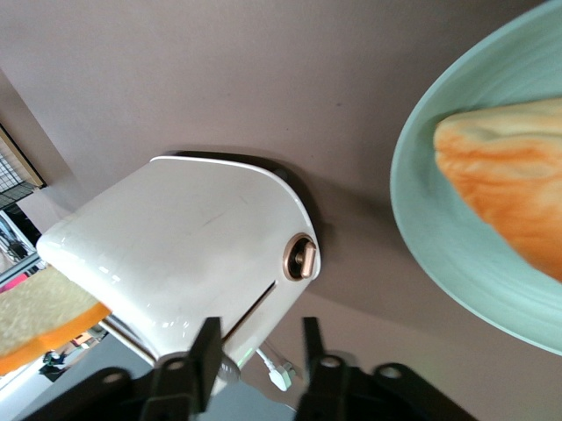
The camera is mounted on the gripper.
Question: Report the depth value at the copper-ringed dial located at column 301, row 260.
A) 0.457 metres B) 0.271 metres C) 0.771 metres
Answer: B)

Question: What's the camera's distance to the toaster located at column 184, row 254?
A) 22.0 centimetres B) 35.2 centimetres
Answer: A)

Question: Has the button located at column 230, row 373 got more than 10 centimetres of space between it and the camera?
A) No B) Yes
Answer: B)

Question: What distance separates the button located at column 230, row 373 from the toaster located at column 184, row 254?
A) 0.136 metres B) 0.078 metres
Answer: B)

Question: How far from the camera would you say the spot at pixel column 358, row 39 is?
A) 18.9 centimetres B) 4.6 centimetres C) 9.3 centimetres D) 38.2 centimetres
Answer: A)

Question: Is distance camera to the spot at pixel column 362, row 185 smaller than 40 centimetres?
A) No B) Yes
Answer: B)

